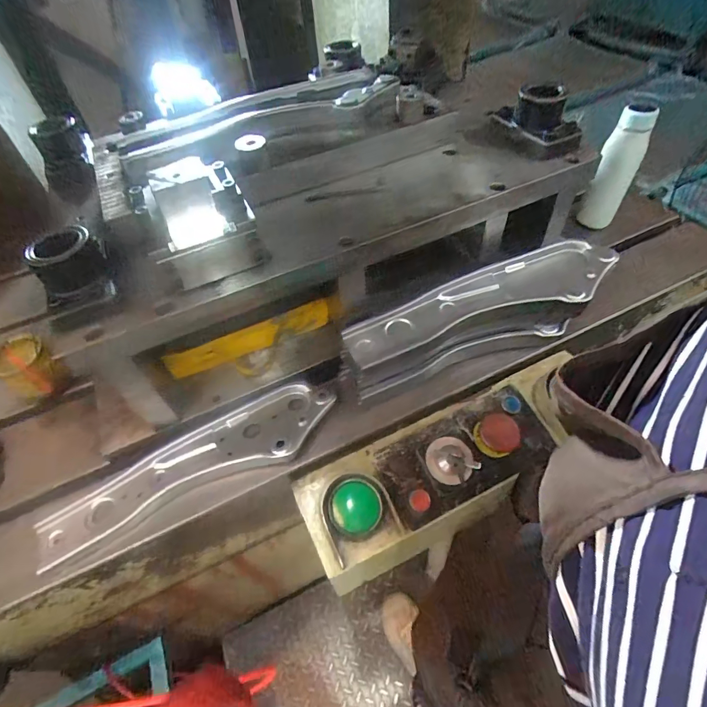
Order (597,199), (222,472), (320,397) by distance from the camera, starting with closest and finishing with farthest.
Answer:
(222,472) < (320,397) < (597,199)

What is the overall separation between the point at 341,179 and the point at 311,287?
198mm

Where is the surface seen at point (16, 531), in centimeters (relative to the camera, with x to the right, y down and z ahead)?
(-45.4, 24.0, 55.6)

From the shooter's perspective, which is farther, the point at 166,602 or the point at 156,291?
the point at 166,602

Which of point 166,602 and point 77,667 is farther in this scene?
point 77,667

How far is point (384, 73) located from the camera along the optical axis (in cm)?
70.7

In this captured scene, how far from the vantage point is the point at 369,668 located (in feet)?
3.508

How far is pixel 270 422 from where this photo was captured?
0.637 meters

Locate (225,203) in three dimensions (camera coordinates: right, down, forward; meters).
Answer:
(-0.145, -0.171, 0.469)

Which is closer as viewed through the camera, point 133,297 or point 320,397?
point 133,297

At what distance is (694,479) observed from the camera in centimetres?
17.6

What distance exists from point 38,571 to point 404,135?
0.787m

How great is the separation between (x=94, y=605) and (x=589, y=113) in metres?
2.879

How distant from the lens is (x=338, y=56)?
76.2 cm

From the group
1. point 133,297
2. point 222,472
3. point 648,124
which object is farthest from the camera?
point 648,124

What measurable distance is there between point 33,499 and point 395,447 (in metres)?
0.527

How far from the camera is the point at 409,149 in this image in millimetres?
665

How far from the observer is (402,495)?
591 mm

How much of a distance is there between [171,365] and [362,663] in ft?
3.106

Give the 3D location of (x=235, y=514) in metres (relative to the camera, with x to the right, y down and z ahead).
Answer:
(-0.171, 0.234, 0.607)

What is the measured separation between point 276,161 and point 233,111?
12.6 centimetres

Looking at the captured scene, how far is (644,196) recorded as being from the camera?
182.2cm

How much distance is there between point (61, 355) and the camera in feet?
1.500
